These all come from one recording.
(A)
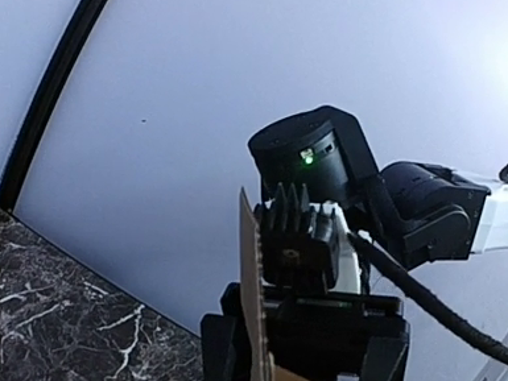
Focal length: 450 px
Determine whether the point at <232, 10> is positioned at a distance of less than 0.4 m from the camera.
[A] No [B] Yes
A
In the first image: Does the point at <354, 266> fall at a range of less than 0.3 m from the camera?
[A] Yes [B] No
A
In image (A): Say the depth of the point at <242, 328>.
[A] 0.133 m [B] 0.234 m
B
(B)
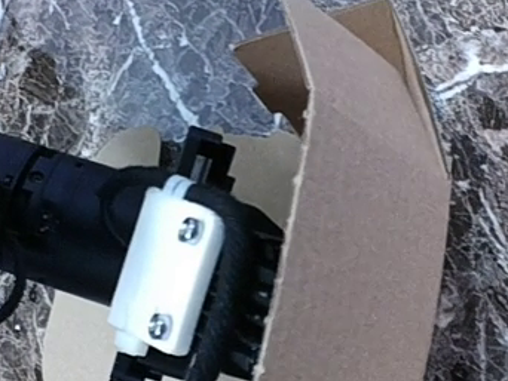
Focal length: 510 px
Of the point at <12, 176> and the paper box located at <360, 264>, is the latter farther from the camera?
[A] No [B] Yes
A
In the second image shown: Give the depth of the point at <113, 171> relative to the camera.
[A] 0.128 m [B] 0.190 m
B
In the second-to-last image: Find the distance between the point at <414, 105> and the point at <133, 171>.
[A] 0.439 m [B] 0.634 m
A
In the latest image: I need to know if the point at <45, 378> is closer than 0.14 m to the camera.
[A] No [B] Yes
A
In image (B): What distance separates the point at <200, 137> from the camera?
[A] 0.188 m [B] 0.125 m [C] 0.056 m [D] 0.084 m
A
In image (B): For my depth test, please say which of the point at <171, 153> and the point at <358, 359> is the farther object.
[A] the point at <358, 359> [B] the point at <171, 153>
B
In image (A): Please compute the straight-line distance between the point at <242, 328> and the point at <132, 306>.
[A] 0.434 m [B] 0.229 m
A
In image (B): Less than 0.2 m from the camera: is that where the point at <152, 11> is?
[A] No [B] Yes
A
